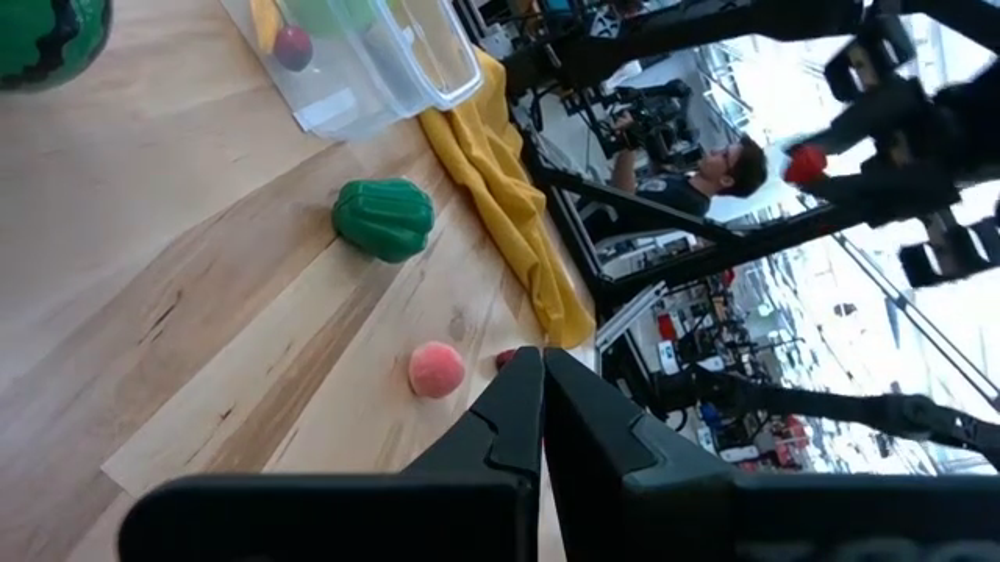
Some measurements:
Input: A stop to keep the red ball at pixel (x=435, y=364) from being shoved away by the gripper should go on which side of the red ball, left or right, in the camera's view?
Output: left
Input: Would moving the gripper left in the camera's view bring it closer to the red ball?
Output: yes
